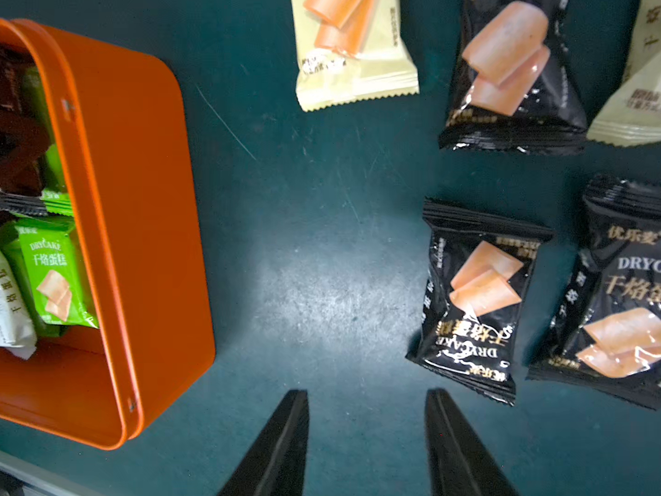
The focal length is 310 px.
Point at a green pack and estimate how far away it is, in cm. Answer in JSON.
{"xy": [50, 242], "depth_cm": 17.9}
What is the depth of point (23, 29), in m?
0.113
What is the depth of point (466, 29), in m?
0.109
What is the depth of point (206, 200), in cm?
18.1
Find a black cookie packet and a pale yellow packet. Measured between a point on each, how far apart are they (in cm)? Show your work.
Black cookie packet: pixel (516, 109), depth ≈ 11.3 cm
Pale yellow packet: pixel (354, 59), depth ≈ 13.0 cm
Difference across the image ≈ 6.5 cm
Depth difference = 13.0 − 11.3 = 1.7 cm
Straight-line distance = √(difference across the image² + depth difference²) = √(6.5² + 1.7²) = 6.7 cm
